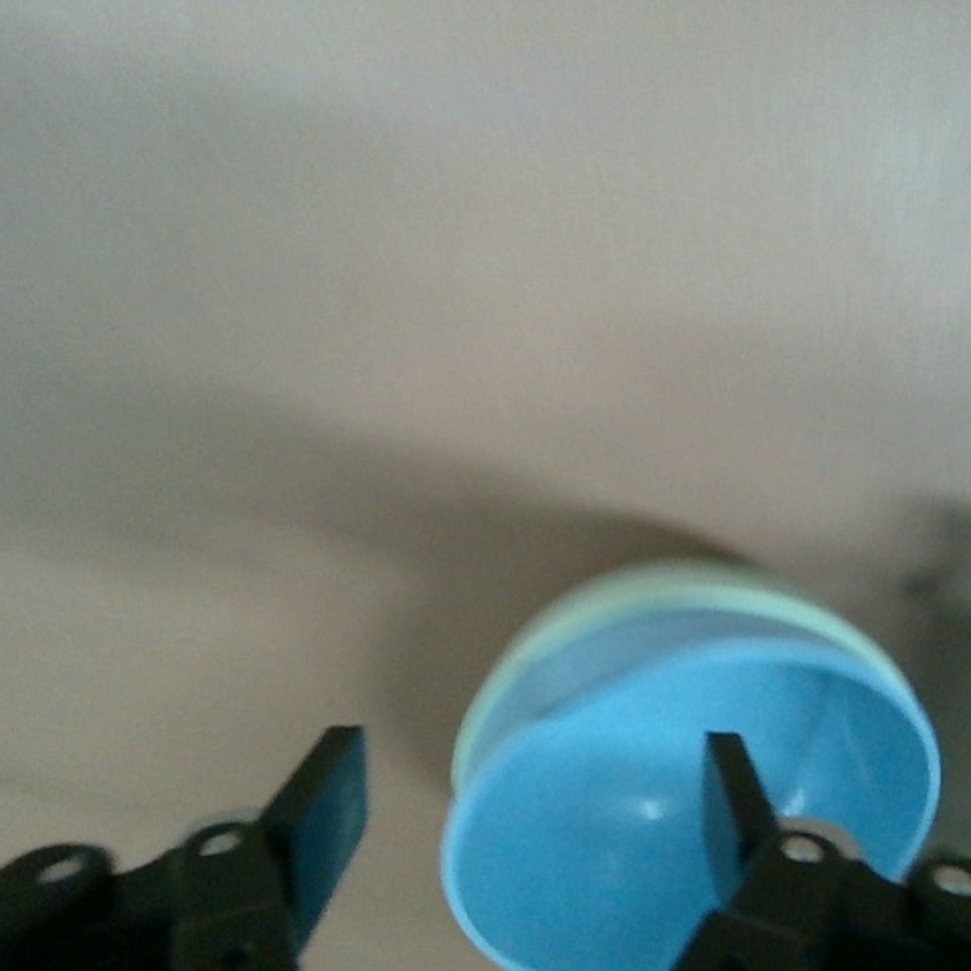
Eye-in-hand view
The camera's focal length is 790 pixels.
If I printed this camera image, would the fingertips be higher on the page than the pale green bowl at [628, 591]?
no
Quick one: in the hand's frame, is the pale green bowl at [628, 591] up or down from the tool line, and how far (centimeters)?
2.9cm up
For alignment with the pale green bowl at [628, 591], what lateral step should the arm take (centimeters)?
2.3cm right
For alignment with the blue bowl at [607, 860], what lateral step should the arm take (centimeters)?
1.8cm right
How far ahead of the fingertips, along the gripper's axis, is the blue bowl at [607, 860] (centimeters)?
8.3cm
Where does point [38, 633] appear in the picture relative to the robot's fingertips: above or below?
above
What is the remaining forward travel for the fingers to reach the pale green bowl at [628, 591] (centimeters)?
6.4cm
